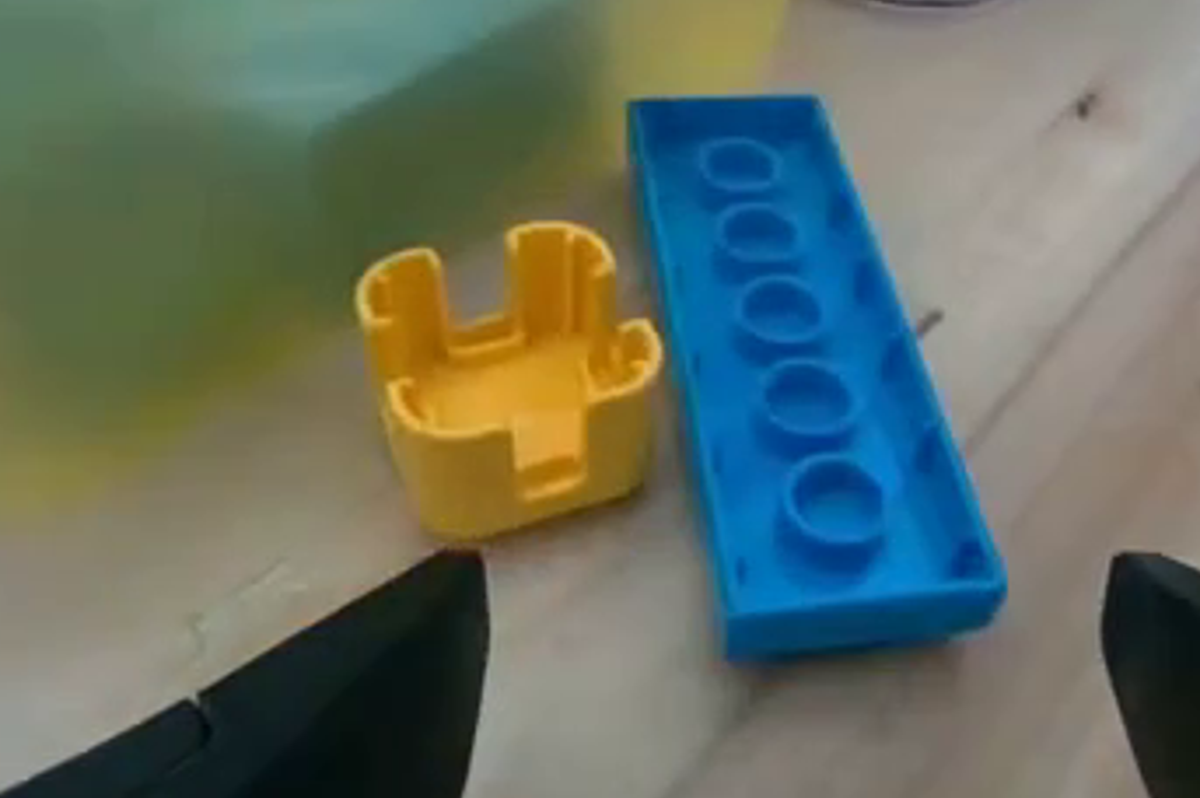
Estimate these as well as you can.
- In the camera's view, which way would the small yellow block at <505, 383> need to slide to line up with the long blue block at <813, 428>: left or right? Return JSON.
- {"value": "right"}
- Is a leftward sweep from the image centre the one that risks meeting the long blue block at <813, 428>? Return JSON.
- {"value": "no"}
